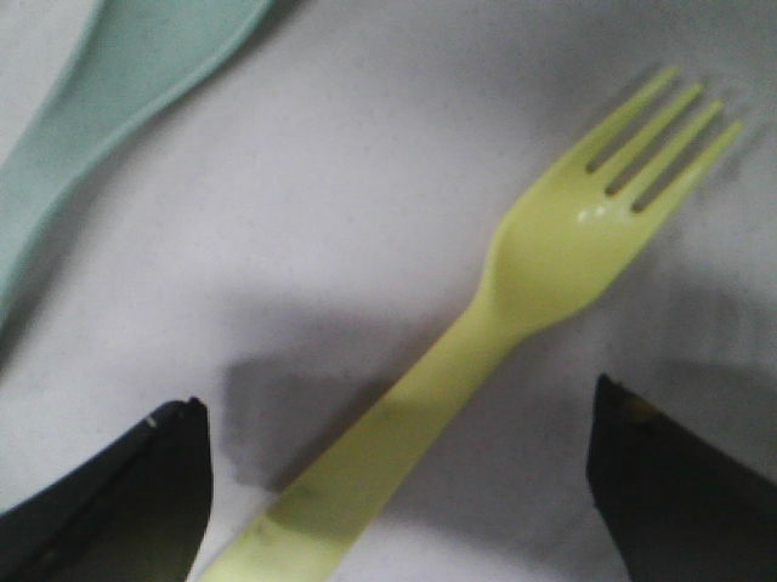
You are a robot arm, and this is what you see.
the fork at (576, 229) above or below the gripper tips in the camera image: above
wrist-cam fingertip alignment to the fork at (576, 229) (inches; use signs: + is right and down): (+1.4, -1.4)
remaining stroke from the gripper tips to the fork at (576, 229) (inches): 0.9
